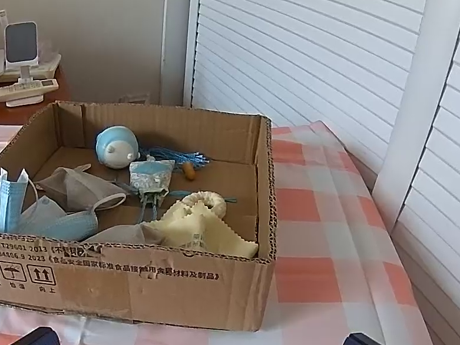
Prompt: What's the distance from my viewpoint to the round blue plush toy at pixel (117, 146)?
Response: About 45.3 cm

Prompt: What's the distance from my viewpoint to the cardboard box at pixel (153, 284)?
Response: About 30.4 cm

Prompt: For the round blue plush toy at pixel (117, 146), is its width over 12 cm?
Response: No

